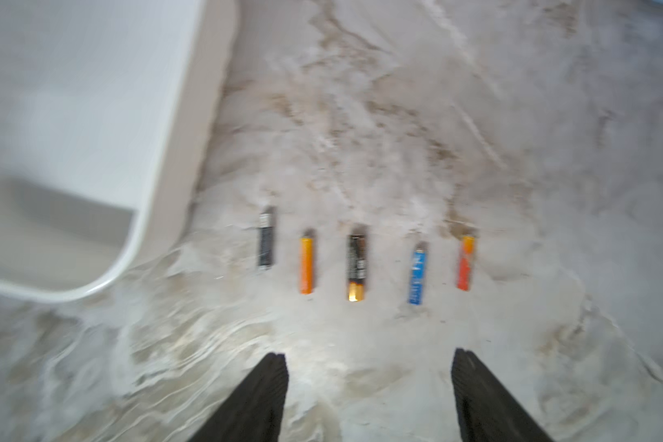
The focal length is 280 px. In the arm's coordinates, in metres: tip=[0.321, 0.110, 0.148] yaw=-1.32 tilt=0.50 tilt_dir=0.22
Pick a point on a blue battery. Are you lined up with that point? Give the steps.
Blue battery: pixel (418, 257)
Going straight down, the gripper lands at: (369, 281)
Error right in the picture ~ 0.040 m
Error up in the picture ~ 0.020 m
Picture right, in the arm's axes = (cos(yaw), sin(yaw)) = (cos(-1.32), sin(-1.32)) = (0.248, -0.969)
Picture up, in the arm's axes = (-sin(yaw), cos(yaw)) = (0.969, 0.248)
Move = error right * picture right + error up * picture up = 0.040 * (0.248, -0.969) + 0.020 * (0.969, 0.248) = (0.029, -0.034) m
Goal = tip + move = (0.321, 0.110) + (0.029, -0.034) = (0.350, 0.076) m
Length of the move = sqrt(0.029**2 + (-0.034)**2) = 0.045 m
Lined up (within 0.02 m)? 0.045 >= 0.02, so no
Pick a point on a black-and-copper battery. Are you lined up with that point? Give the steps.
Black-and-copper battery: pixel (356, 247)
Going straight down, the gripper lands at: (369, 281)
Error right in the picture ~ -0.011 m
Error up in the picture ~ 0.027 m
Picture right, in the arm's axes = (cos(yaw), sin(yaw)) = (cos(-1.32), sin(-1.32)) = (0.248, -0.969)
Picture up, in the arm's axes = (-sin(yaw), cos(yaw)) = (0.969, 0.248)
Move = error right * picture right + error up * picture up = -0.011 * (0.248, -0.969) + 0.027 * (0.969, 0.248) = (0.023, 0.017) m
Goal = tip + move = (0.321, 0.110) + (0.023, 0.017) = (0.344, 0.127) m
Length of the move = sqrt(0.023**2 + 0.017**2) = 0.029 m
Lined up (within 0.02 m)? 0.029 >= 0.02, so no
